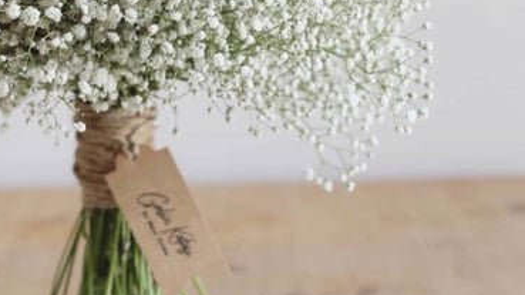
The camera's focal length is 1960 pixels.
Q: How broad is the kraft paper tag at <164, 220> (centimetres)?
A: around 3.0 centimeters
